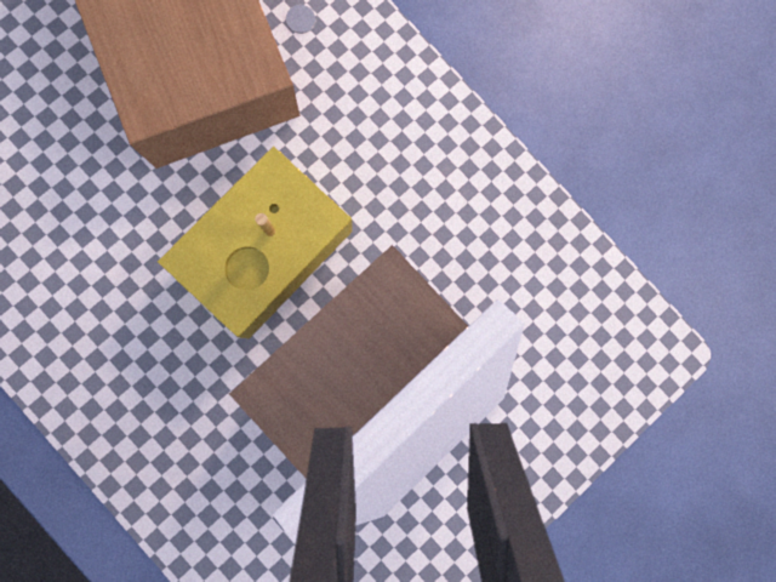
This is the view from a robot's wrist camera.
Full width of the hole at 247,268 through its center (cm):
3
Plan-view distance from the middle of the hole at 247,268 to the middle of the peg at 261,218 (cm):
3
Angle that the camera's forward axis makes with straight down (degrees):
6
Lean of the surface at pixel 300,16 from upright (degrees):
90
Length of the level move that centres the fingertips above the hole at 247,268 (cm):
11
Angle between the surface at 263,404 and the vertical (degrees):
90
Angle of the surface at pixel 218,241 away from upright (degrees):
90
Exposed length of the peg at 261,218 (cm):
4
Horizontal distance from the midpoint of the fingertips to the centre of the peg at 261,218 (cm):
11
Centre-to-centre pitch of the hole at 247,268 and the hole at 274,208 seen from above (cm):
4
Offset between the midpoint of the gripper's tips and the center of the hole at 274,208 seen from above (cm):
13
